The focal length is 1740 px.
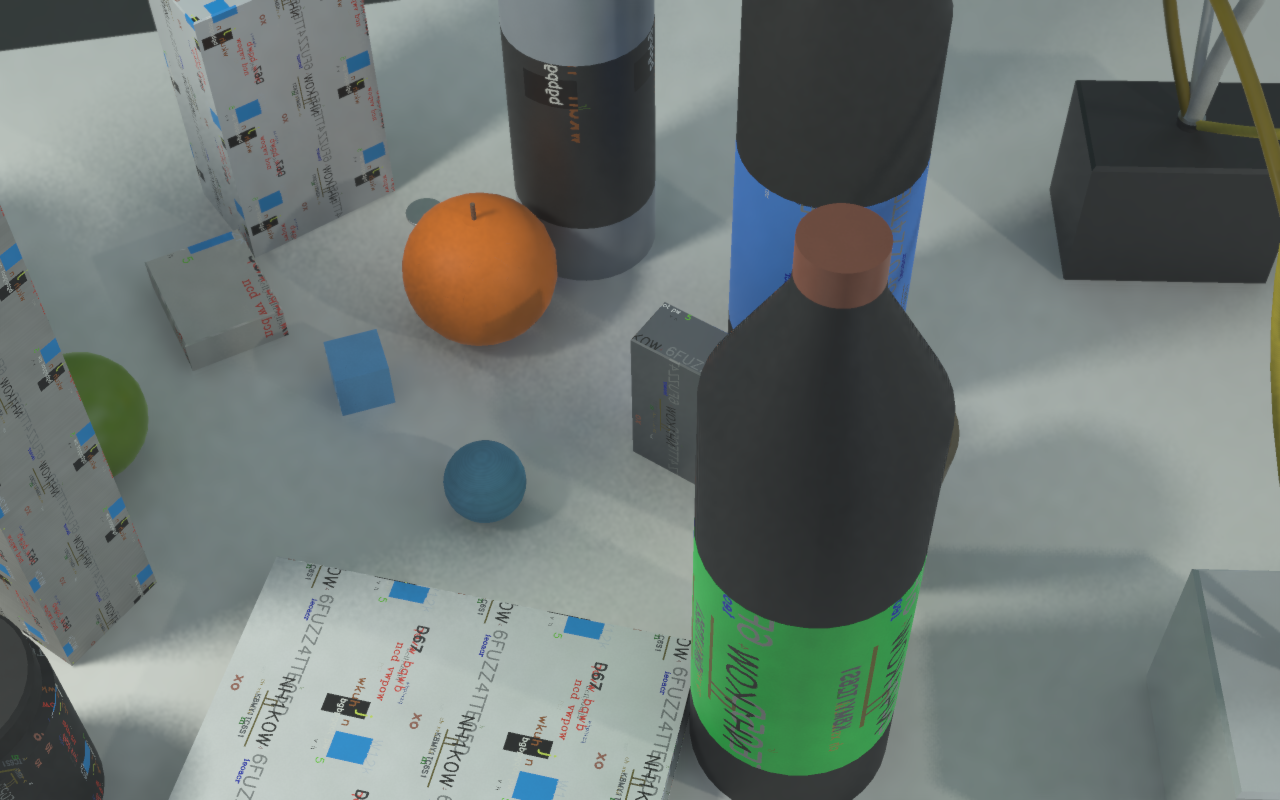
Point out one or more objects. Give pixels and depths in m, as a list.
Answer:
- block (359, 372): 0.873 m
- ball (484, 481): 0.819 m

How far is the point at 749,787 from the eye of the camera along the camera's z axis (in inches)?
29.01

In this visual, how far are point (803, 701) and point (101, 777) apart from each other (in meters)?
0.310

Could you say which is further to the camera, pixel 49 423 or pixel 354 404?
pixel 354 404

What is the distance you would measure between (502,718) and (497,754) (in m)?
0.017

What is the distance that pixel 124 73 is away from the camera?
41.70 inches

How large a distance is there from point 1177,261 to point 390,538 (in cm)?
43.8

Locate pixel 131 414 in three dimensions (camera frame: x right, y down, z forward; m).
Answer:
(-0.244, 0.007, 0.838)

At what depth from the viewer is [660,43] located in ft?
3.514

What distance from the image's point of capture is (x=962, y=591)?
2.691 ft

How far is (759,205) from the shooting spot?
782 mm

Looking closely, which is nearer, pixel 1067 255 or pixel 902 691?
pixel 902 691

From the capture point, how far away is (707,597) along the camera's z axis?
2.154 ft

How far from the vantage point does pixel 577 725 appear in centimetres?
75.0

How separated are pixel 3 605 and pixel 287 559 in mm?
130

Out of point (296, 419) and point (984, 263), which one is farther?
point (984, 263)

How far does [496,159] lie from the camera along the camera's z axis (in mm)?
1008

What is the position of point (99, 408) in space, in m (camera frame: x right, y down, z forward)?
(-0.256, 0.004, 0.826)
